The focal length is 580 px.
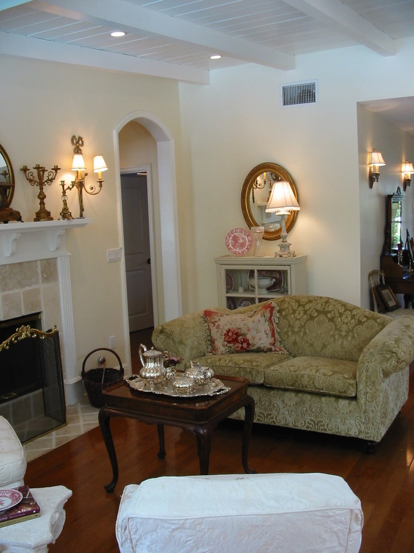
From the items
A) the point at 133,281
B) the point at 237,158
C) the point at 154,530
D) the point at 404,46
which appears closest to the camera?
the point at 154,530

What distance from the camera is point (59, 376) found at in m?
4.23

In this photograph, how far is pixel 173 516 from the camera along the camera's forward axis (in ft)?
4.30

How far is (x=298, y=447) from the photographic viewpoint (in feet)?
12.0

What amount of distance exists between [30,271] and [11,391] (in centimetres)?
88

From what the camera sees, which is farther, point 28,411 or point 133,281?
point 133,281

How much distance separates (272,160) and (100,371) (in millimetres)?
2510

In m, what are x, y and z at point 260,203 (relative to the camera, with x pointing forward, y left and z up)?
(5.61, -0.51, 0.71)

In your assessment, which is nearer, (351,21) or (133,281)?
(351,21)

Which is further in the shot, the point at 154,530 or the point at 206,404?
the point at 206,404

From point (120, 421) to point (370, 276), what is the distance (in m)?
2.84

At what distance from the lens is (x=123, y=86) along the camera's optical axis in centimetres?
510

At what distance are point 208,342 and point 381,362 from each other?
4.29 ft

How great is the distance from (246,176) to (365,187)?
113cm

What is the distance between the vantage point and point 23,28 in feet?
12.8

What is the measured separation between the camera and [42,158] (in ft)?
14.4

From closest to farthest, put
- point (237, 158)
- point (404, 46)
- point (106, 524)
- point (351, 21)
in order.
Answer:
1. point (106, 524)
2. point (351, 21)
3. point (404, 46)
4. point (237, 158)

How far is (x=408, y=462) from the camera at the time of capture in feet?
11.0

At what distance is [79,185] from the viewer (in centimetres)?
461

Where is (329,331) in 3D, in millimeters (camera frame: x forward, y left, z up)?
(4051, -855, -384)

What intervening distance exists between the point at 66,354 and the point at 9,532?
2.76m

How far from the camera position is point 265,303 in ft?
14.3

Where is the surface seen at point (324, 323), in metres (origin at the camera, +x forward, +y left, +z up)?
(4.08, -0.83, -0.33)
